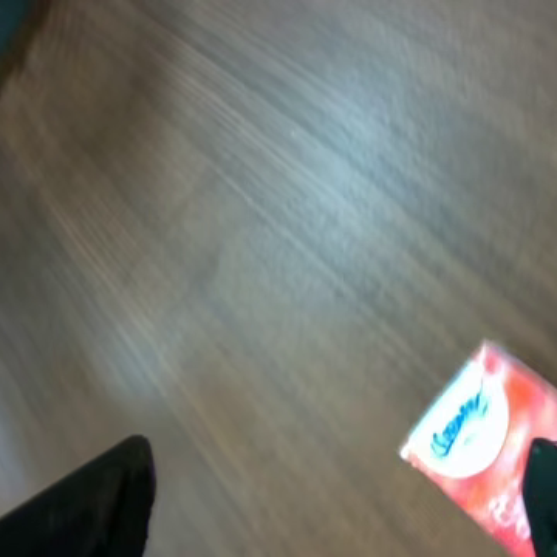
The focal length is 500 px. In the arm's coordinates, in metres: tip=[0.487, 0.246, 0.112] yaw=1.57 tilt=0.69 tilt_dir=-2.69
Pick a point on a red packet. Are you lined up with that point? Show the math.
Red packet: pixel (500, 407)
Going straight down, the gripper lands at: (429, 418)
Offset right in the image ≈ 0.025 m
Offset up in the image ≈ 0.005 m
Image right, in the arm's axes = (cos(yaw), sin(yaw)) = (cos(1.57), sin(1.57)) = (0.001, 1.000)
Image up, in the arm's axes = (-sin(yaw), cos(yaw)) = (-1.000, 0.001)
Move = offset right · image right + offset up · image up = 0.025 · (0.001, 1.000) + 0.005 · (-1.000, 0.001) = (-0.005, 0.025) m
Target = tip + move = (0.487, 0.246) + (-0.005, 0.025) = (0.482, 0.271) m
Distance to move = √((-0.005)² + 0.025²) = 0.025 m
Lined up (within 0.02 m)? 0.025 ≥ 0.02, so no
